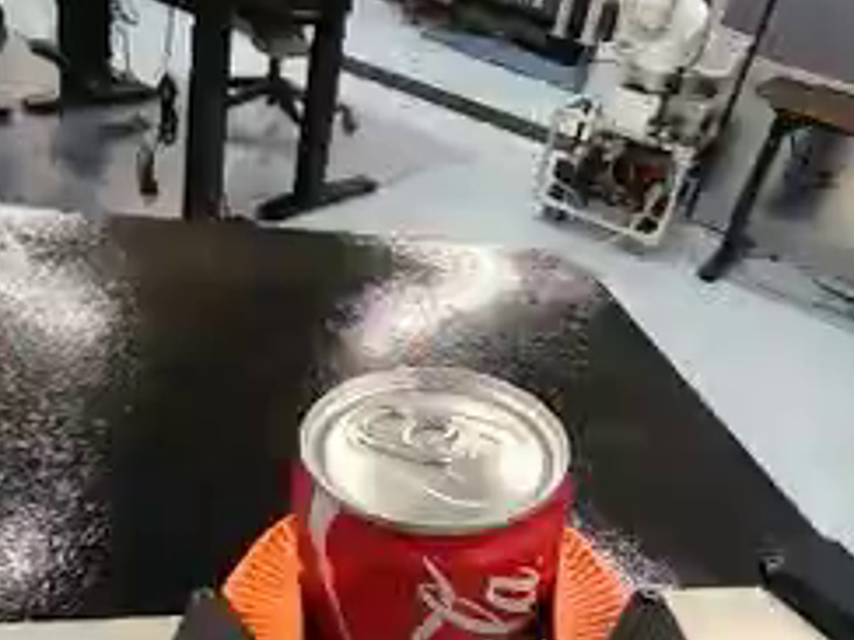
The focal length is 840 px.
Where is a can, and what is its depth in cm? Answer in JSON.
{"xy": [390, 631], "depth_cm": 14.4}
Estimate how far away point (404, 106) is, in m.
4.248
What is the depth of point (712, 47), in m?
2.930
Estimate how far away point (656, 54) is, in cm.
274.8
